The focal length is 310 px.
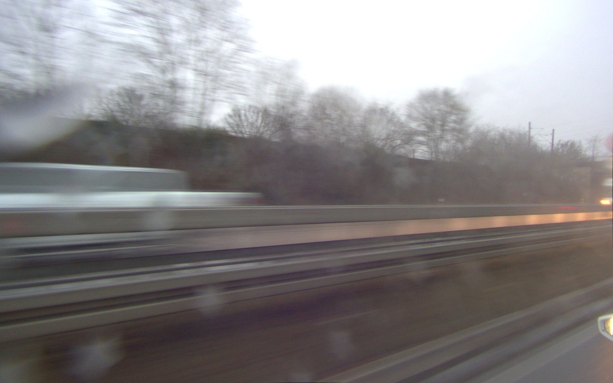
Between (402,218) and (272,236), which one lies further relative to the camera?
(402,218)

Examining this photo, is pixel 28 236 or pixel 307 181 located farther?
pixel 307 181

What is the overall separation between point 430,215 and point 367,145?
26896 millimetres

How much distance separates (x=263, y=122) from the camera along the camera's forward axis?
23.0 m

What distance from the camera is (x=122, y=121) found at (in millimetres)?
20495

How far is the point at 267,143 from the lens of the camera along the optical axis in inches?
923

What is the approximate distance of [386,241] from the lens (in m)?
4.52

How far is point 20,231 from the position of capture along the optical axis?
2.25 metres

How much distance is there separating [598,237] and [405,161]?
22.8 metres

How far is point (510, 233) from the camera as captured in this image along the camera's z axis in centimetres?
562

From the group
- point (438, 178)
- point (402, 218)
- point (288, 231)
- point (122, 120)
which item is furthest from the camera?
point (438, 178)

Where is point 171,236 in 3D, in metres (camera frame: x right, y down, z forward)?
(-1.20, 0.36, 2.74)

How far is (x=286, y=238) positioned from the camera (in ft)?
11.5

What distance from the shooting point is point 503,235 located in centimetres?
540

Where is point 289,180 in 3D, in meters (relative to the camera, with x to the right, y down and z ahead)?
(-1.58, -1.04, 25.43)

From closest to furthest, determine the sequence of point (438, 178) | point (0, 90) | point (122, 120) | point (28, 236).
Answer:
point (28, 236), point (0, 90), point (122, 120), point (438, 178)

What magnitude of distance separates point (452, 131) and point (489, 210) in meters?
29.2

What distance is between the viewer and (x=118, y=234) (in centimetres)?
257

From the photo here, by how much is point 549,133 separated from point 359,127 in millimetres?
18150

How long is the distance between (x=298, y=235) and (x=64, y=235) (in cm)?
224

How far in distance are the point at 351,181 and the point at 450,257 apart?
20.7 meters

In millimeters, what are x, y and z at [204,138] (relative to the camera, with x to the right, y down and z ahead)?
(-7732, -3885, 23234)

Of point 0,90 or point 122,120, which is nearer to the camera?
point 0,90
